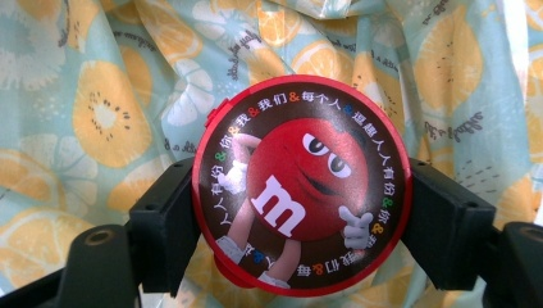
Is it the case that the point at <420, 284> is closer to the camera than the round candy tub at <299, 184>?
Answer:
nope
Is it the case that the point at <127, 229> is closer to the camera than the point at <71, 69>?
Answer:
yep
Is it the case that the point at <121, 230> is closer to the camera than the point at <23, 62>?
Answer:
yep
